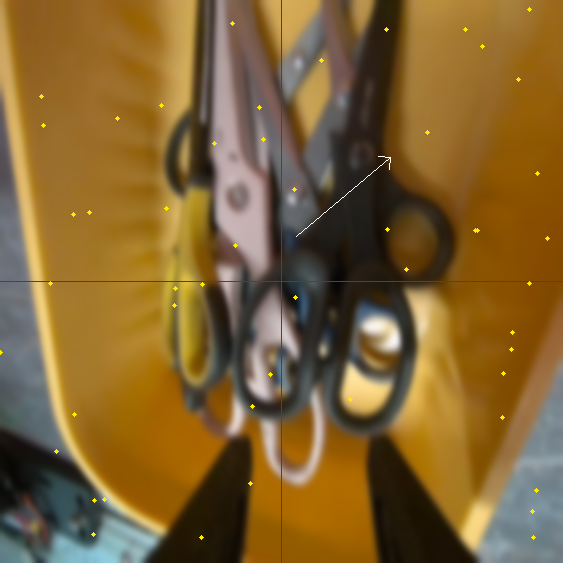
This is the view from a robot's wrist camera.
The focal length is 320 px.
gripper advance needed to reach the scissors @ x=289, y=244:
6.6 cm
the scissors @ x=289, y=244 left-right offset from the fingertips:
left 0.8 cm
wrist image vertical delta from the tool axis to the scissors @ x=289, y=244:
up 3.9 cm
